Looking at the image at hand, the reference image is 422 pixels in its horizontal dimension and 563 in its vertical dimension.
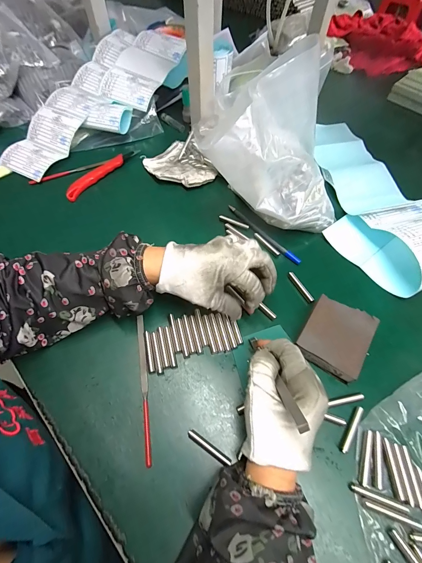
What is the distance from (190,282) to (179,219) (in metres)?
0.233

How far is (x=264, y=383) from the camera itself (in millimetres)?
235

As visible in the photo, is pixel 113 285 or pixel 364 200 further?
pixel 364 200

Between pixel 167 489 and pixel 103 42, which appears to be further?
pixel 103 42

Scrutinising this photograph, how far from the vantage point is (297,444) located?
22.2 cm

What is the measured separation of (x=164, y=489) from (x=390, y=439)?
8.86 inches

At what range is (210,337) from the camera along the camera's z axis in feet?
1.071

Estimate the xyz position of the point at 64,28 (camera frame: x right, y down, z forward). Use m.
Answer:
(-0.334, -0.578, 0.638)

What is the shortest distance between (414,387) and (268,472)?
197 mm

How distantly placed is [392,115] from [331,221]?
16.52 inches

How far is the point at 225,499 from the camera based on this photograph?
0.206 m

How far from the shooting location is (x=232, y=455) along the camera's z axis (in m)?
0.271

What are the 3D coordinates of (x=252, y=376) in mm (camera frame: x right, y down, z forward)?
(36, 82, 241)

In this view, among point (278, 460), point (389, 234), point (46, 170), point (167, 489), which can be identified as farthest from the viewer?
point (46, 170)

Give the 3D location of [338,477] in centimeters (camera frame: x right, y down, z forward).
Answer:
(12.2, 18.6, 26.5)

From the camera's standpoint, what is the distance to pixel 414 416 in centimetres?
28.9

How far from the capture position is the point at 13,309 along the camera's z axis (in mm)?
270

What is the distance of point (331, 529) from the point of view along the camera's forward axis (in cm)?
24.4

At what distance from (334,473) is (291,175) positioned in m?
0.327

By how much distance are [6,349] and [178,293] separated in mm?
186

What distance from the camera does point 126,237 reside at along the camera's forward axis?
30.2 centimetres

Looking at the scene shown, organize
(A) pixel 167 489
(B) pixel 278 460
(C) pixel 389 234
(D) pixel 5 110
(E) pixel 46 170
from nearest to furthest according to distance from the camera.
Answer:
(B) pixel 278 460, (A) pixel 167 489, (C) pixel 389 234, (E) pixel 46 170, (D) pixel 5 110
